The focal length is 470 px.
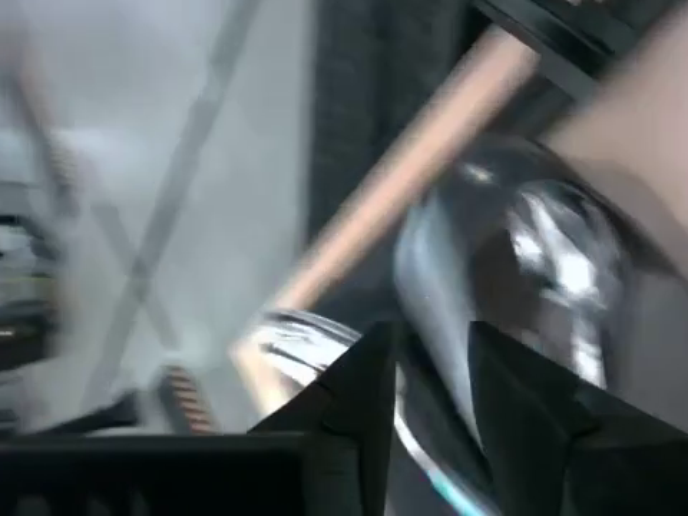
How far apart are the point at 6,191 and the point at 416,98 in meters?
4.342

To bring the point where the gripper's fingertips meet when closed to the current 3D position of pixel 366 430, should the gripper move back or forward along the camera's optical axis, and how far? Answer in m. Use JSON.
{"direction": "back", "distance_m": 0.047}

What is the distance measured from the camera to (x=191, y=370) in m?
2.497

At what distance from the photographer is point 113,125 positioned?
8.354ft

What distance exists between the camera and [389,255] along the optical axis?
0.710 ft

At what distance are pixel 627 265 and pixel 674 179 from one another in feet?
0.107

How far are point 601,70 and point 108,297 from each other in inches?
135.56

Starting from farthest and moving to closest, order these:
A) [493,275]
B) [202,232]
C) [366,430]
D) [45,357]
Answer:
[45,357] > [202,232] > [493,275] > [366,430]

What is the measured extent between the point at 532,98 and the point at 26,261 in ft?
14.418

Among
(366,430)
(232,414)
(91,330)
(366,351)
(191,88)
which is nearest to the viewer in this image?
(366,430)

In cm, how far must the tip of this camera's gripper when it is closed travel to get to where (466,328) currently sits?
8.4

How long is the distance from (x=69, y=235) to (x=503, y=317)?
3.880m

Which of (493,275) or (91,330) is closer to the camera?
(493,275)

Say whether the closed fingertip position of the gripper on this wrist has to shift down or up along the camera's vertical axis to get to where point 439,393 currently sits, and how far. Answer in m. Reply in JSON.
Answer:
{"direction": "down", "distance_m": 0.041}

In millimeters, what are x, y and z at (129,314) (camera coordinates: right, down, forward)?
(-1295, 346, 2950)

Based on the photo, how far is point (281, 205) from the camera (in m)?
1.652

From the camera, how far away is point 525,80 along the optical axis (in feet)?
0.503

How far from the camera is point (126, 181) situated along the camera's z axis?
2.578 metres

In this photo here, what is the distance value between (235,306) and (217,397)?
0.614m

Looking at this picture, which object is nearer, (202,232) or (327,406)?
(327,406)

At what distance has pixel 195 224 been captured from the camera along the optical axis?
2135mm

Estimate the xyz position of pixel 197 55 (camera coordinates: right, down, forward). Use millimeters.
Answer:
(-559, -779, 1844)

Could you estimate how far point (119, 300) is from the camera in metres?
3.006

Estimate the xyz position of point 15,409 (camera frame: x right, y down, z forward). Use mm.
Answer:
(-2639, 1222, 3974)

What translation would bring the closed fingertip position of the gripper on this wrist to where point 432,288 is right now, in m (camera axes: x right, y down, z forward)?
(0.017, -0.007, 0.087)

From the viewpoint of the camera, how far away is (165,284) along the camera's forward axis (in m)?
2.503

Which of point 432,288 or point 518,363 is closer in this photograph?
point 518,363
